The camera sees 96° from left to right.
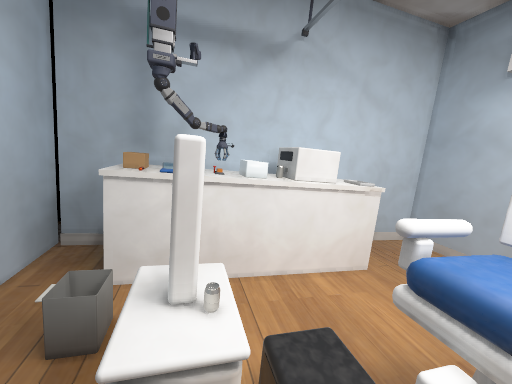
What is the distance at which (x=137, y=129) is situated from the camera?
7.533 feet

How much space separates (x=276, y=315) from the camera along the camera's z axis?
157.3 cm

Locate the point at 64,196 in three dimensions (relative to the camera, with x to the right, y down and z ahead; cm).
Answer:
(-183.7, 4.3, 222.6)

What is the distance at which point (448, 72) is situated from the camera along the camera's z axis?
3095 mm

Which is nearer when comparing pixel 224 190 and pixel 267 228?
pixel 224 190

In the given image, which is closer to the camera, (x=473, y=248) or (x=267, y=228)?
(x=267, y=228)

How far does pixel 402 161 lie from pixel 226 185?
2758 millimetres

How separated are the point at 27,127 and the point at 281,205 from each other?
2.09m

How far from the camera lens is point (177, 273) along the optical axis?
804 millimetres

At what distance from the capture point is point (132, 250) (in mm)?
1723

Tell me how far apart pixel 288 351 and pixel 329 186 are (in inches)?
57.17

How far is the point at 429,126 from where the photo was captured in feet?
10.84

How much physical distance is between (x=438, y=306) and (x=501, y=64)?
3319 mm

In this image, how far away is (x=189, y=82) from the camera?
2.35 metres

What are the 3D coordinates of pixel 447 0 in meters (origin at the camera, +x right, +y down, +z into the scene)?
(2.164, -2.164, 2.621)

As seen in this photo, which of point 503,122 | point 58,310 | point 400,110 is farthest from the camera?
point 400,110

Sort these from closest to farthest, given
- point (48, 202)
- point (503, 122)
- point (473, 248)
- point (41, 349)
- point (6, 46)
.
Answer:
point (41, 349)
point (6, 46)
point (48, 202)
point (503, 122)
point (473, 248)

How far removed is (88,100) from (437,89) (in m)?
4.25

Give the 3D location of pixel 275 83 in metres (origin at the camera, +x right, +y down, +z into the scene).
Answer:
(0.218, -1.213, 2.594)

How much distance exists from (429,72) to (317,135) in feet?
6.13

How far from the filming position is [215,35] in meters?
2.34

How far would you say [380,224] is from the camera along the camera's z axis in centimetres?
338.4

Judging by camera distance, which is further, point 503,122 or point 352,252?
point 503,122
